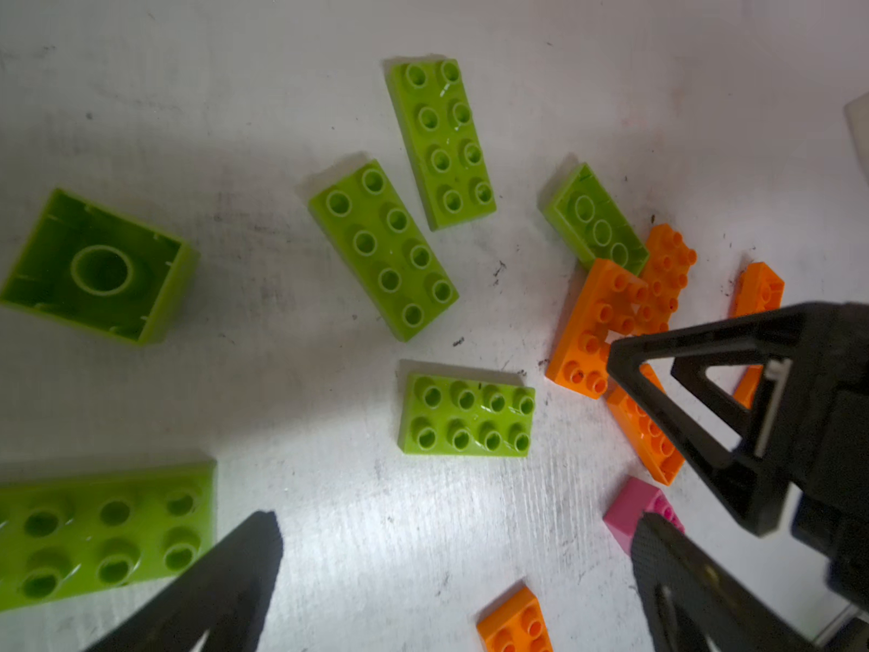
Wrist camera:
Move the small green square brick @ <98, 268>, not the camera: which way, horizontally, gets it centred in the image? right
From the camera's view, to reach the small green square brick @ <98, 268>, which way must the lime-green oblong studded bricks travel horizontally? left
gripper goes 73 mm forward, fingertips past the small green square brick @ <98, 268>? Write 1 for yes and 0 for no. 1
